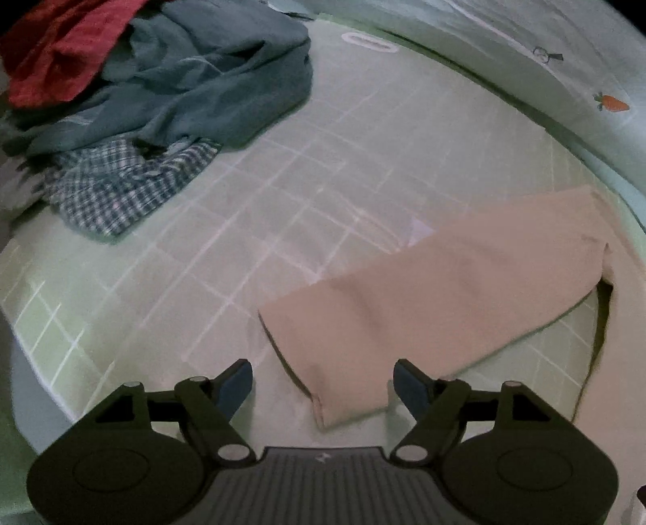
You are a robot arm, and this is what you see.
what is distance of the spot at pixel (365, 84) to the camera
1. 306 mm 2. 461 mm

1

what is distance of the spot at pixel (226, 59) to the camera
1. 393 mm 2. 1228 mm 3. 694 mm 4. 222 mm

4

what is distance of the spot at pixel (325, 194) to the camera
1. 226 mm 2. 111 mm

1

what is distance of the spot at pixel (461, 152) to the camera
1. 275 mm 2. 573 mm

1

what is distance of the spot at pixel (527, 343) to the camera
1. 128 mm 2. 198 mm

2

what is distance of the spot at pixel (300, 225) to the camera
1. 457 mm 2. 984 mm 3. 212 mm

3

